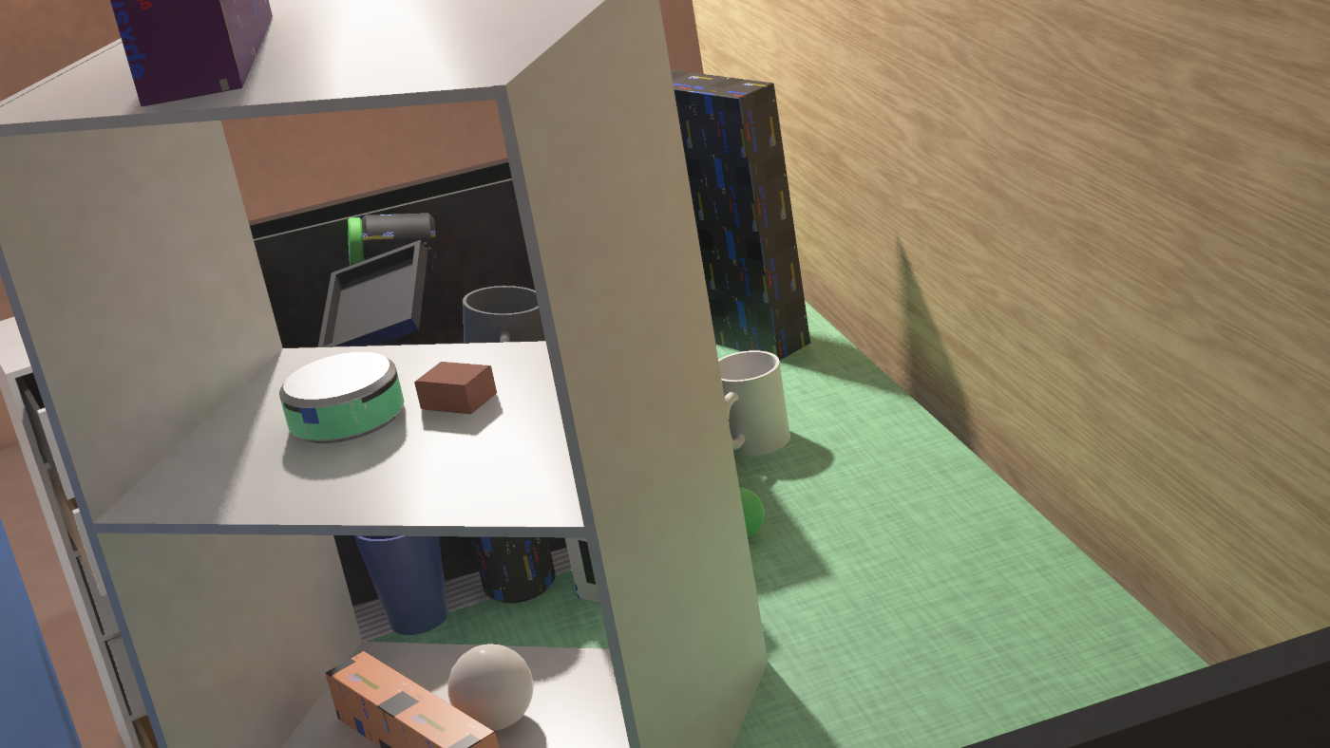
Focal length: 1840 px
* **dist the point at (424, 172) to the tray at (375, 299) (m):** 2.86
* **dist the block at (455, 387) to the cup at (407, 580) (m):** 0.33
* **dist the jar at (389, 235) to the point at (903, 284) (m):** 0.59
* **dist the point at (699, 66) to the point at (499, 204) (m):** 3.01
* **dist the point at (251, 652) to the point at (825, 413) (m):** 0.68
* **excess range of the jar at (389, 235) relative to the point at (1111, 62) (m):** 0.74
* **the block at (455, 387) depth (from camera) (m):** 1.30
